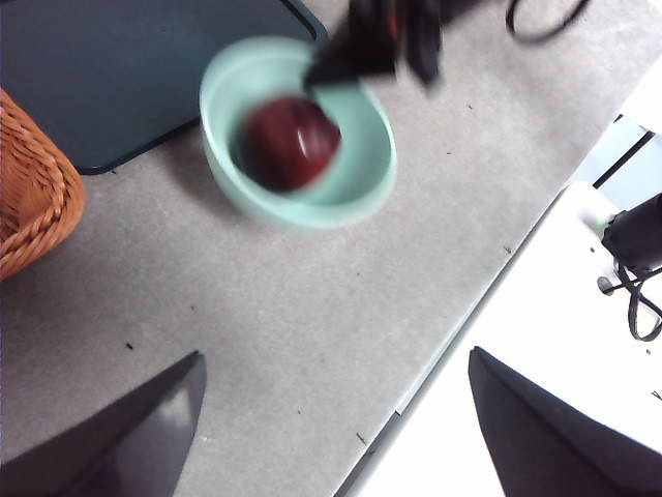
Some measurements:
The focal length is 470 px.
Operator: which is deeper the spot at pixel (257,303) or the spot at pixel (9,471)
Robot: the spot at pixel (257,303)
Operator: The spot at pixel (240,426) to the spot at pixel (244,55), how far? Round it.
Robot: ~0.25 m
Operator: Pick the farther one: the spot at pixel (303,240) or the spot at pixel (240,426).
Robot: the spot at pixel (303,240)
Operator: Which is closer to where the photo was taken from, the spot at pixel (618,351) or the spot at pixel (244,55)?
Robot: the spot at pixel (244,55)
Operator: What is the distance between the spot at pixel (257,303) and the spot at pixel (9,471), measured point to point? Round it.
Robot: ~0.25 m
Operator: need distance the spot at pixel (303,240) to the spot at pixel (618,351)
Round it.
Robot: ~0.30 m
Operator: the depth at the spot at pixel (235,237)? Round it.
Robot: ~0.34 m
